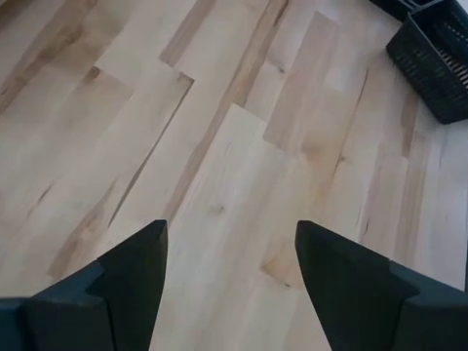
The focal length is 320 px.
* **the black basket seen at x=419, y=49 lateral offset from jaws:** right by 26cm
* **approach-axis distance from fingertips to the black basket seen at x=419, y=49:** 33cm
